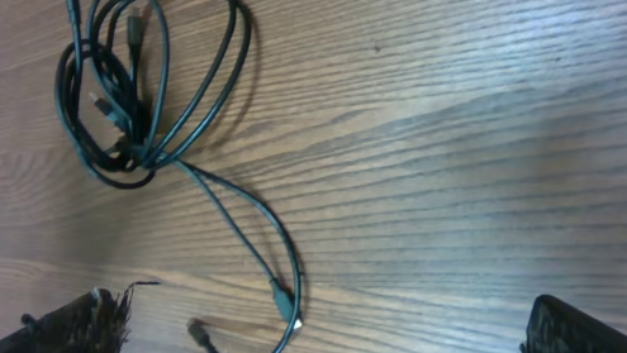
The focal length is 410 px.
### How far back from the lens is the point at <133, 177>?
373 mm

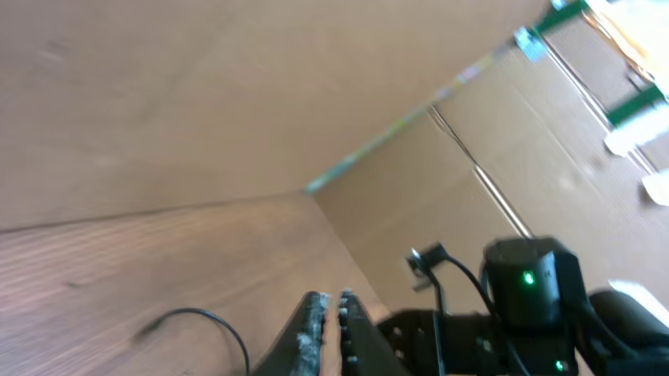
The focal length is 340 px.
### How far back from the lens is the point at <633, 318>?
283 mm

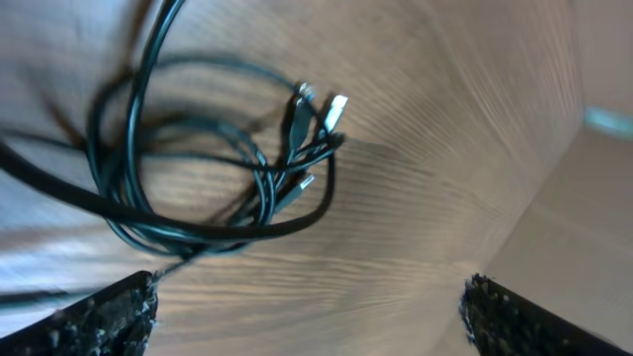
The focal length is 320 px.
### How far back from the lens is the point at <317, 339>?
385 mm

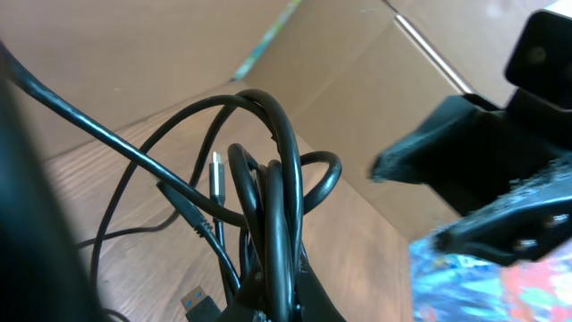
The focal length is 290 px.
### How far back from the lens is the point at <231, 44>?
656 mm

